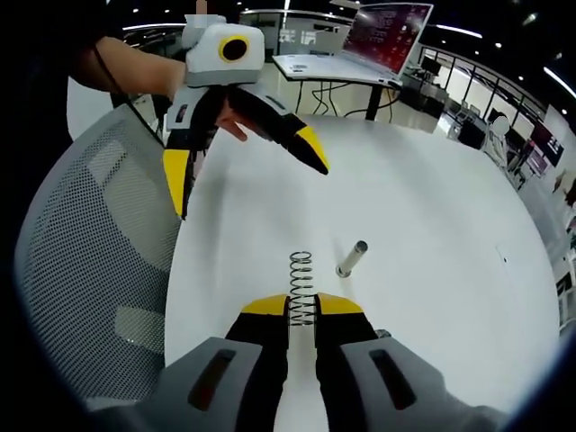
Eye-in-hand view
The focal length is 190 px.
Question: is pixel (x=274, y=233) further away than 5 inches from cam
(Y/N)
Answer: Y

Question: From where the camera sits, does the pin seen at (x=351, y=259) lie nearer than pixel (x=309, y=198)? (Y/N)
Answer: Y

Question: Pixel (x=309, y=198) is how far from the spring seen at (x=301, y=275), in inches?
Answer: Around 4.5 inches.

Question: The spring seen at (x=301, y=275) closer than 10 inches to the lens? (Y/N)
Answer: Y

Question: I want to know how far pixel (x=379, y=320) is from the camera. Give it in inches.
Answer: 6.4 inches or so.

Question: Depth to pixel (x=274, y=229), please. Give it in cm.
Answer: Looks like 23.0 centimetres.

